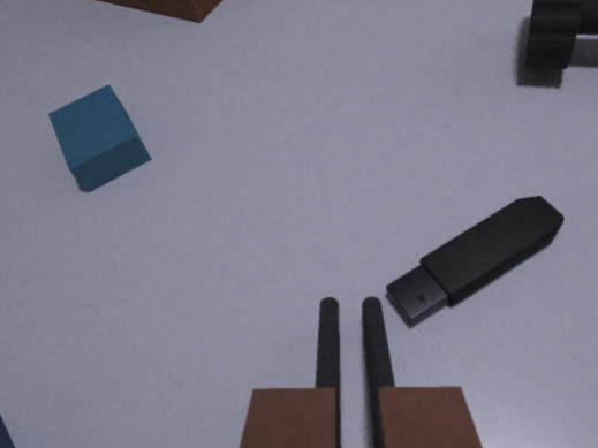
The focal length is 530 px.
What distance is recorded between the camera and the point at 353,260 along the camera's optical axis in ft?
0.509

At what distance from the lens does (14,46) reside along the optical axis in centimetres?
26.4

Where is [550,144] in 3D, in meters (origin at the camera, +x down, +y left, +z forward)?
(-0.026, -0.081, 0.164)

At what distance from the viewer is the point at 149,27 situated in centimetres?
25.0

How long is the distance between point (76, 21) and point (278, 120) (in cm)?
13.8

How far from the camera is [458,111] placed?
0.180 meters

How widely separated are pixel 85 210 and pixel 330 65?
0.349 feet

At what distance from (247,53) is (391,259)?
0.119m

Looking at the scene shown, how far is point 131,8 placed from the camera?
0.861 ft

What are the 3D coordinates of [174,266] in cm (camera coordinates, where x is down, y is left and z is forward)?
(1.3, 3.9, 16.8)

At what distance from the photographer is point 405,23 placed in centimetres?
21.3

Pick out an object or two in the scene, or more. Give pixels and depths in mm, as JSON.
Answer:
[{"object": "plug", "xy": [476, 257], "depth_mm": 139}, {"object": "block", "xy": [98, 138], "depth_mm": 191}]

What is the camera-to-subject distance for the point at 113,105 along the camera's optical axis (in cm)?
20.0

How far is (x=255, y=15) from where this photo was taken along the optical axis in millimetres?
238
